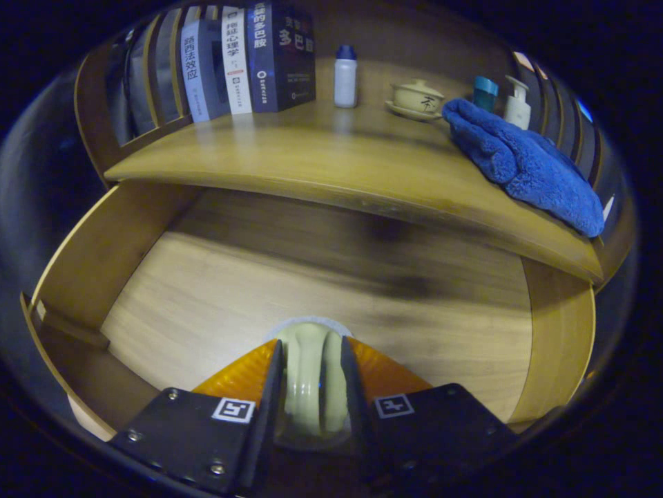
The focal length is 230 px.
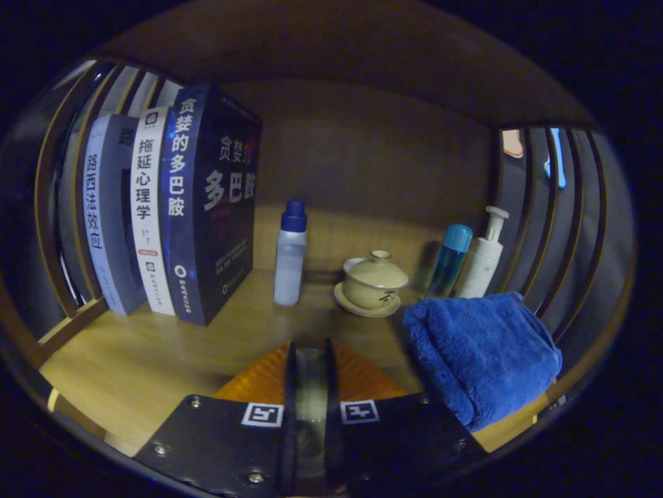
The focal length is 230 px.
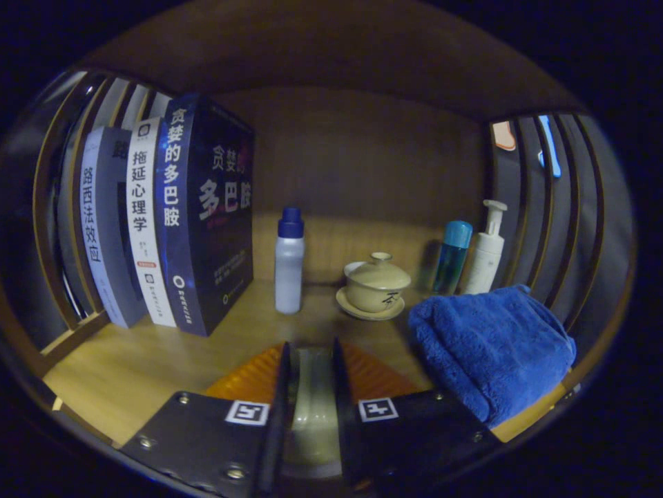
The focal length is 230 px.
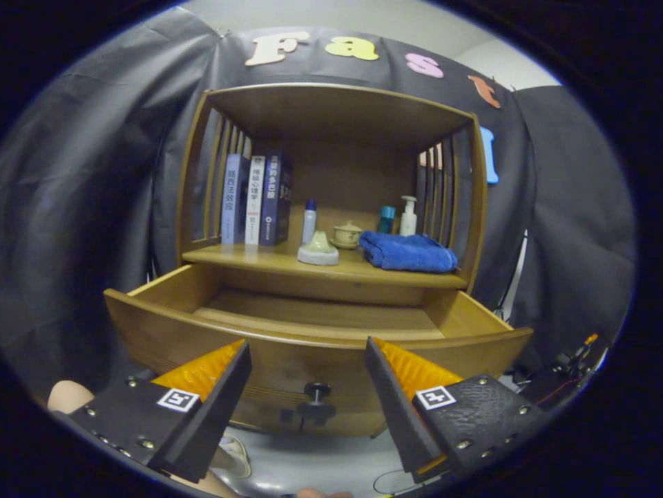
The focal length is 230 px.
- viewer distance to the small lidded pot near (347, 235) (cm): 60
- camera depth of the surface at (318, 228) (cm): 71
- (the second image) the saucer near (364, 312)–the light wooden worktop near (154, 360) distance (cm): 24
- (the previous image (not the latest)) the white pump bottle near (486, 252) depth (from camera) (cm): 27
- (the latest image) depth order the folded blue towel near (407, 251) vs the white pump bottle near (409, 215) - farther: white pump bottle
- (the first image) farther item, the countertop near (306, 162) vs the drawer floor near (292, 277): drawer floor
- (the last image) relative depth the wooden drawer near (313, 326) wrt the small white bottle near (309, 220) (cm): -22
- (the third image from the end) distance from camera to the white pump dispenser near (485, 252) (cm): 27
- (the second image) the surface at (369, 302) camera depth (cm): 25
